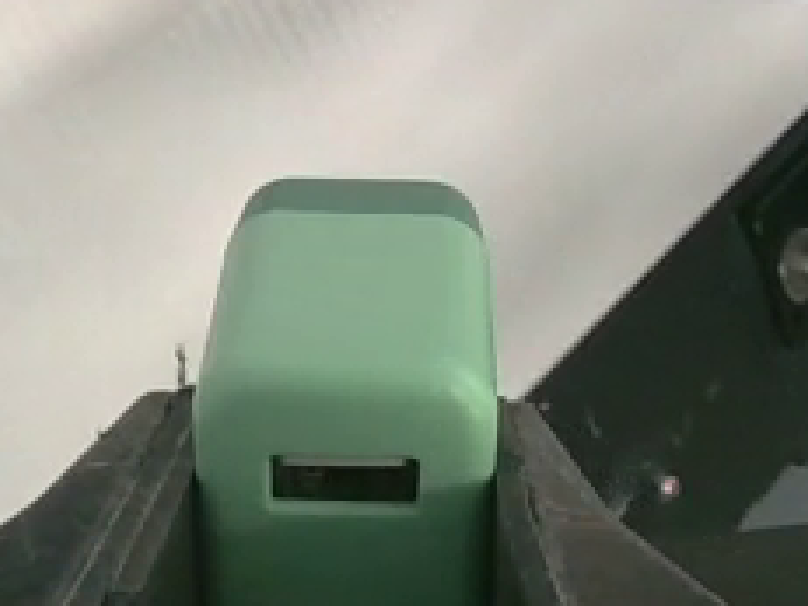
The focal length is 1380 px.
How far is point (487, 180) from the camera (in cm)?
42.2
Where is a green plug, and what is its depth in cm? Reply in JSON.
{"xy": [351, 404], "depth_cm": 11.4}
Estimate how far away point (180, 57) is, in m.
0.34
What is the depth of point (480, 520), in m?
0.12
